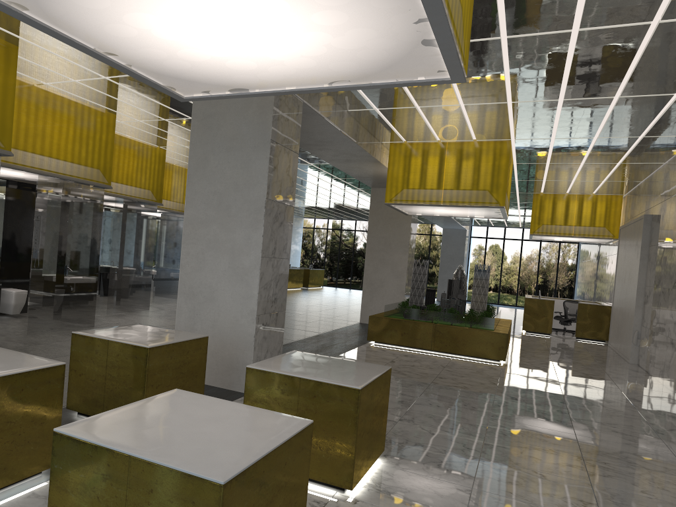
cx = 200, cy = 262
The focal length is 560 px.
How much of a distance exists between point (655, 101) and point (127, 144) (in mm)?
13603

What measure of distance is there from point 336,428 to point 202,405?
6.33ft

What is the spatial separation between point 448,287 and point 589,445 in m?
11.2

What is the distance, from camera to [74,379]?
7.59 m

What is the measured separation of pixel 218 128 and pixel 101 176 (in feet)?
19.6

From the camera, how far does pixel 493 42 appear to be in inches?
336

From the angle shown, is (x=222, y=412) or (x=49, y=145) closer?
(x=222, y=412)

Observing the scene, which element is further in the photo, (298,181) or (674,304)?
(298,181)

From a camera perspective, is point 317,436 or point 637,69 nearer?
point 317,436

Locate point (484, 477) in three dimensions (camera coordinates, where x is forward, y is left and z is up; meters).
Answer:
(6.66, -3.34, -2.55)

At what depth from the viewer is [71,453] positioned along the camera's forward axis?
3.65 meters

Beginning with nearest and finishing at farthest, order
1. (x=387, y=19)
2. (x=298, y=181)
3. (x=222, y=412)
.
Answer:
(x=387, y=19) < (x=222, y=412) < (x=298, y=181)

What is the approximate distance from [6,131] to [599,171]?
58.9 ft

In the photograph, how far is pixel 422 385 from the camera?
37.7ft

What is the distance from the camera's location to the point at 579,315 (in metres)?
22.7

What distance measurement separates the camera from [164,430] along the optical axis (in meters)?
3.89

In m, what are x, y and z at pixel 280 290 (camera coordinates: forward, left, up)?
(10.51, -1.49, -0.54)

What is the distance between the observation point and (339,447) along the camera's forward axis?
19.0 ft

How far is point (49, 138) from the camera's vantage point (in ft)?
44.3

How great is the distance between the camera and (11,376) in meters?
5.13

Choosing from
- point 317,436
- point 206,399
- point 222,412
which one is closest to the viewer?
point 222,412

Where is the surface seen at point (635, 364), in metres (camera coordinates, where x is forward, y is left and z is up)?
(17.11, -13.17, -3.10)

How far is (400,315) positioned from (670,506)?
10.5 metres
